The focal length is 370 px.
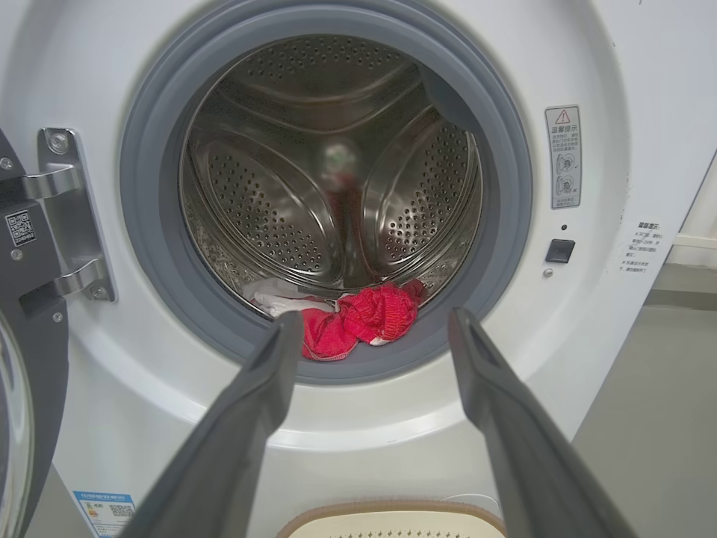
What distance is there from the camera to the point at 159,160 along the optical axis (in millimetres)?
280

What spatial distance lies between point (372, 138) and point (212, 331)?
41.9 centimetres

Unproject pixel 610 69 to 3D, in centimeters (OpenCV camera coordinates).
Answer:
(17.9, -14.2, 25.0)

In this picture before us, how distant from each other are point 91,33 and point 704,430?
120.9 cm

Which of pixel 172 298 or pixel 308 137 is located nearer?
pixel 172 298

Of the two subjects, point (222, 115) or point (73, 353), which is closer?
point (73, 353)

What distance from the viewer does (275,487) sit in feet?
1.379

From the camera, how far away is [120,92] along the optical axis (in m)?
0.261

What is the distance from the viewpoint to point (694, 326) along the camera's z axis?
1179mm

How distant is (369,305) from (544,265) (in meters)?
0.191

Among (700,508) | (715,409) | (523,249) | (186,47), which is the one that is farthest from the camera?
(715,409)

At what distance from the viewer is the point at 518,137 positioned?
279 mm

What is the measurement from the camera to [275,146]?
0.635 meters

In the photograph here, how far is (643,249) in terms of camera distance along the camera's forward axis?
306 millimetres

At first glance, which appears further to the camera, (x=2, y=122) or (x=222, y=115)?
(x=222, y=115)

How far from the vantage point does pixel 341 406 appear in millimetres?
394

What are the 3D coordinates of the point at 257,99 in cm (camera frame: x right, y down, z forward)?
(-16.1, -27.0, 59.9)

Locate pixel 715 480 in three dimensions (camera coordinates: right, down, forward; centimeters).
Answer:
(70.6, 41.5, 62.6)

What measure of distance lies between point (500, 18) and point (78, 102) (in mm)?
300

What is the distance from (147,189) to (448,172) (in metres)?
0.472

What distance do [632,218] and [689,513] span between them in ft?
2.140

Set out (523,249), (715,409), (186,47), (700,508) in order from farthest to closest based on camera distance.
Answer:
(715,409)
(700,508)
(523,249)
(186,47)

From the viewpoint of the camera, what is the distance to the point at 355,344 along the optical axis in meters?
0.407
